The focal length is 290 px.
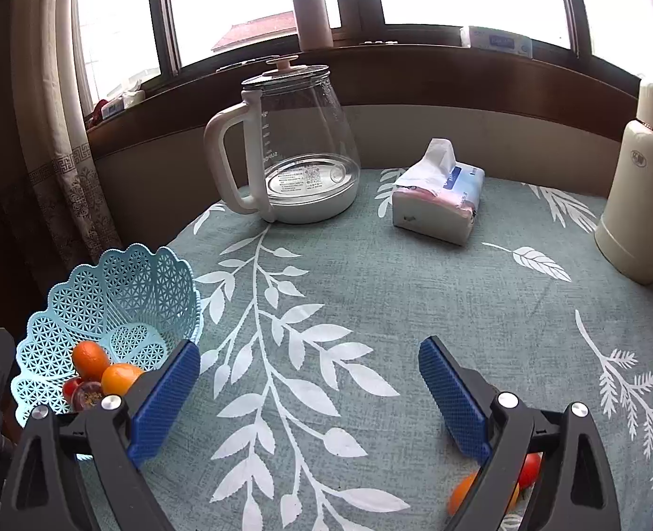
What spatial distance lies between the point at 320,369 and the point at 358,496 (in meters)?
0.10

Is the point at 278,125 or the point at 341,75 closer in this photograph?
the point at 278,125

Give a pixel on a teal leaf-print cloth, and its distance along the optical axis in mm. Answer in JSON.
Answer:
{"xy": [312, 288], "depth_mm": 267}

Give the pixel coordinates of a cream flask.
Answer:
(639, 204)

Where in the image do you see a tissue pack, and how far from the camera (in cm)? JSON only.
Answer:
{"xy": [441, 199], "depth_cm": 28.3}

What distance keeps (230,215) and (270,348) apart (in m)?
0.24

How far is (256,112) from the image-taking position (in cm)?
28.1

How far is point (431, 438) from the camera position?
0.15 metres

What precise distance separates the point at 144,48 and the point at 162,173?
1.485 feet

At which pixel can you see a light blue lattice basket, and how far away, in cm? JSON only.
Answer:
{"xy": [124, 288], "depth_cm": 24.8}

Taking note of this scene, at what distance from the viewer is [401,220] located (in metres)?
0.33

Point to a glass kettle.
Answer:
(293, 152)

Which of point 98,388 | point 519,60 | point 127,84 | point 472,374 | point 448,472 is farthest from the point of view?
point 127,84

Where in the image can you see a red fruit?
(529, 470)

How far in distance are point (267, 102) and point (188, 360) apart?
0.29 m

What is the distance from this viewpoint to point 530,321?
0.664 feet

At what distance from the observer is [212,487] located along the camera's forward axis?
0.14m

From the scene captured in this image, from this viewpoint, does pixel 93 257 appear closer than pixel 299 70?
No

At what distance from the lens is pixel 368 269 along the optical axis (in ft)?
0.91

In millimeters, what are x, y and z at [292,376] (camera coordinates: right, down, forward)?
(-24, 82, 202)

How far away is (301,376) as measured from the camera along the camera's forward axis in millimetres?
201

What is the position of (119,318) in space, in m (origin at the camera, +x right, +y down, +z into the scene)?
(-0.213, 0.057, 0.241)

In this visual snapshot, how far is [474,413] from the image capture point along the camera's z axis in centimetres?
6.8
